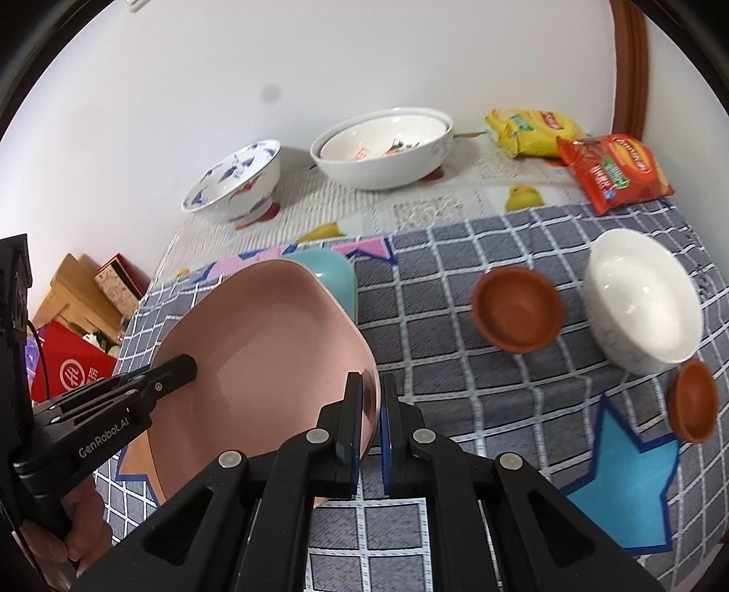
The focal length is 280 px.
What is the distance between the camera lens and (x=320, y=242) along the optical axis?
30.4 cm

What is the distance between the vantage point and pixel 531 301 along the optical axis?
0.19 m

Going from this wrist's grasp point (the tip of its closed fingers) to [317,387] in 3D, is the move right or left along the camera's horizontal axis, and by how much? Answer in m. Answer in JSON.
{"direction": "left", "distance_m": 0.031}

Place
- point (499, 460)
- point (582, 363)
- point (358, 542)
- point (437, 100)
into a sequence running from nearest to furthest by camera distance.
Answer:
point (499, 460)
point (358, 542)
point (582, 363)
point (437, 100)

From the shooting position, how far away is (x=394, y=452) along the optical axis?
7.3 cm

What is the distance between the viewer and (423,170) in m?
0.30

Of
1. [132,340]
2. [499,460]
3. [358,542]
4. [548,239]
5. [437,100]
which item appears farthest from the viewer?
[437,100]

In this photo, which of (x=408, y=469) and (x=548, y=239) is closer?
(x=408, y=469)

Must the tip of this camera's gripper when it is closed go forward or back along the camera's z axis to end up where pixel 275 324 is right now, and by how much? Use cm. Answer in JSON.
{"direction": "forward", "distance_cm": 5.0}

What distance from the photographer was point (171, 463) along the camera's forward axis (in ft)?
0.41

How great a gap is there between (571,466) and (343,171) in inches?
14.05

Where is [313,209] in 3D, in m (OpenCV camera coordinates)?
(-0.077, -0.138, 0.362)

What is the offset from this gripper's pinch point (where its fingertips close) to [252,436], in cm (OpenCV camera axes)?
(-7.4, 4.2, 2.1)

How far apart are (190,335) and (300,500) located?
0.16 metres

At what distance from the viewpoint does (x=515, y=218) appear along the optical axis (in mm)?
260

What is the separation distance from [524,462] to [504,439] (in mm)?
118

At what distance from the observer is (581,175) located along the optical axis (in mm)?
238

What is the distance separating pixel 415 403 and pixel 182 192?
0.60 metres

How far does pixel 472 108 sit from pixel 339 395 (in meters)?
0.50

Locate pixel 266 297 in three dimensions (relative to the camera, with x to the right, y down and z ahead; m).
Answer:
(-0.069, -0.008, 0.178)

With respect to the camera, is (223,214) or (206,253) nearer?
(223,214)

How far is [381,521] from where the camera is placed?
5.88 inches

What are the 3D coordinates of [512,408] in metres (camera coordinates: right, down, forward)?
(0.095, 0.066, 0.163)

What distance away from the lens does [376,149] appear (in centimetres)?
39.5

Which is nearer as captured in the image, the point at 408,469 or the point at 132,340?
the point at 408,469

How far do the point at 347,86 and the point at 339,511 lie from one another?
0.53 m

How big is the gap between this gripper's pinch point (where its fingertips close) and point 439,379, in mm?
81
